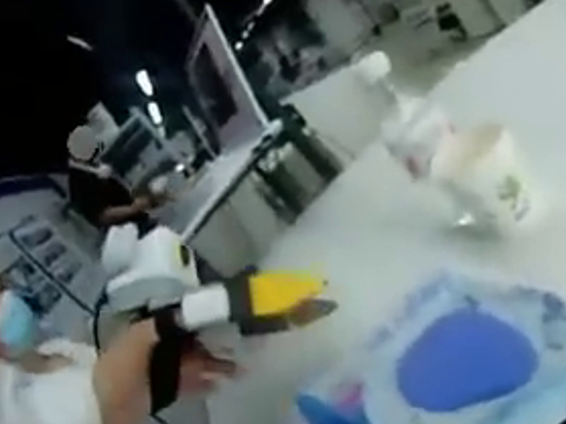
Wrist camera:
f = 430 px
* **3D dist pixel column 392, row 370 to pixel column 82, row 307 (cm):** 375.3
* **camera range to pixel column 552, row 422 (cm):** 12.2
* **pixel column 205, row 21 depth (from camera) (cm):** 70.2
* **pixel column 392, row 370 observed depth (cm):** 26.4
